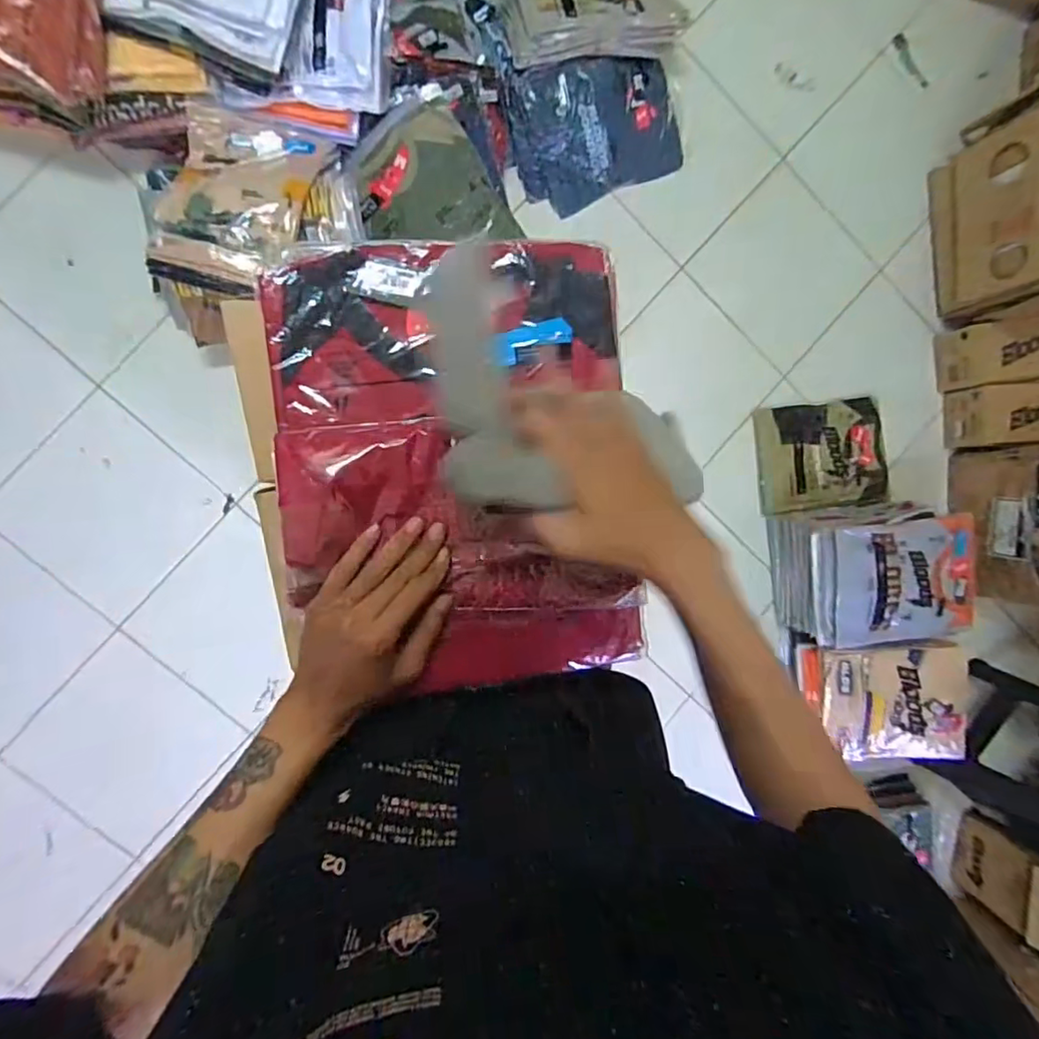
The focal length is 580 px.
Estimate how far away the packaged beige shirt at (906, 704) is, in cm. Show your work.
Opposite edges: (822, 702), (971, 702)
Actual size ≈ 36.2 cm
Size in the image = 971 − 822 = 149 px
Depth = focal length × actual size ÷ size in the image = 580 × 36.2 ÷ 149 = 140.9 cm
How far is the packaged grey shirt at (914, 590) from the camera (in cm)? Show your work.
Opposite edges: (836, 582), (976, 582)
Actual size ≈ 32.6 cm
Size in the image = 976 − 836 = 140 px
Depth = focal length × actual size ÷ size in the image = 580 × 32.6 ÷ 140 = 135.1 cm
